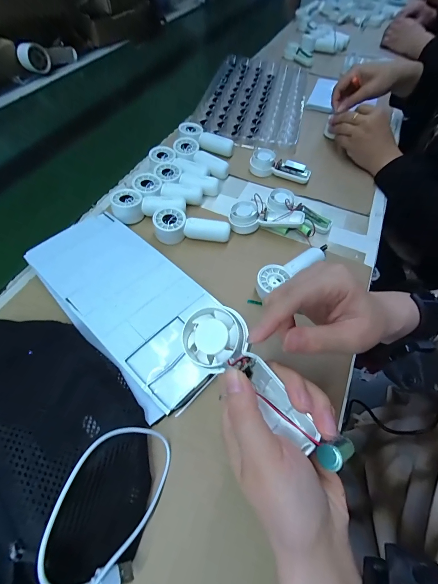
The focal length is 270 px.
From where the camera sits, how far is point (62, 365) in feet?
0.89

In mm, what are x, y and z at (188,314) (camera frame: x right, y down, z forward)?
(-36, 26, 327)

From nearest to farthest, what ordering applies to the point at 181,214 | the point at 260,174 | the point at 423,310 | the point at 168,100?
the point at 423,310 < the point at 181,214 < the point at 260,174 < the point at 168,100

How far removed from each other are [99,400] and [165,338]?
91mm

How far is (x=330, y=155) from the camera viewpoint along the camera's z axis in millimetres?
552

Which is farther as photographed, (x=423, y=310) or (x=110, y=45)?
(x=110, y=45)

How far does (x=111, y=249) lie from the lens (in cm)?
38.2

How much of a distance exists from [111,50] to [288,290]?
1087 mm

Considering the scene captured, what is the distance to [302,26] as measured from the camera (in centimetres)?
90.6

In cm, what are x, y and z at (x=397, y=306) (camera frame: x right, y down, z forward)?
(14.6, 1.2, 22.4)

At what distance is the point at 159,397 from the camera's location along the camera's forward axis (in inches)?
11.17

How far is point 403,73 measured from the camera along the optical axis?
0.51 meters

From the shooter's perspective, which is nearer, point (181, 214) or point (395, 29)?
point (181, 214)

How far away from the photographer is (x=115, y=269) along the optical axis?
360 millimetres

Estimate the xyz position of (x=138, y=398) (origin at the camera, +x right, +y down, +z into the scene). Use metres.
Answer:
(-0.083, 0.111, 0.283)

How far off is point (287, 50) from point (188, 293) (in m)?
0.86

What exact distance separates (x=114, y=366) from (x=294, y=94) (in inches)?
29.53

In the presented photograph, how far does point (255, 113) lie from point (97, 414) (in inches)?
25.39

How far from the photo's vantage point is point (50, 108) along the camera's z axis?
74.1 centimetres

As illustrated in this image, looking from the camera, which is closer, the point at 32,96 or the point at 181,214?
the point at 181,214

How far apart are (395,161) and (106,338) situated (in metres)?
0.54

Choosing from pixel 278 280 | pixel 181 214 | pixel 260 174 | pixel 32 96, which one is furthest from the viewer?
pixel 32 96

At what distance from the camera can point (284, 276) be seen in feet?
1.16
